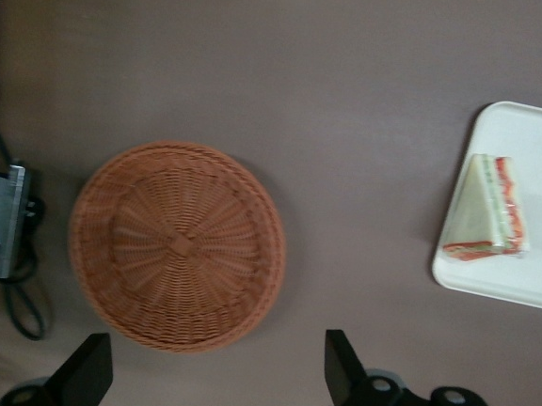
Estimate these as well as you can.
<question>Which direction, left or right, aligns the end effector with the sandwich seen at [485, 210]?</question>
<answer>Right</answer>
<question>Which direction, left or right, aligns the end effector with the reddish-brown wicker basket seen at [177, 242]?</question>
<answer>Left</answer>
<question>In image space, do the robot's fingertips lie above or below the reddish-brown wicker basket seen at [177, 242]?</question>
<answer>Below</answer>
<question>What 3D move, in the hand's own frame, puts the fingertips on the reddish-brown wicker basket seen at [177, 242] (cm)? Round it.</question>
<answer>Left by 12 centimeters, down by 5 centimeters and forward by 36 centimeters</answer>
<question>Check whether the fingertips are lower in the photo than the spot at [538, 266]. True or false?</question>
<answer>True</answer>
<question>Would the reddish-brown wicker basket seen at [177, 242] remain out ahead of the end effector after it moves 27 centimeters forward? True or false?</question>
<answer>True</answer>
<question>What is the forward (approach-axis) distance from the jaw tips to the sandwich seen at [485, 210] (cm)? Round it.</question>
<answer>29 centimeters</answer>
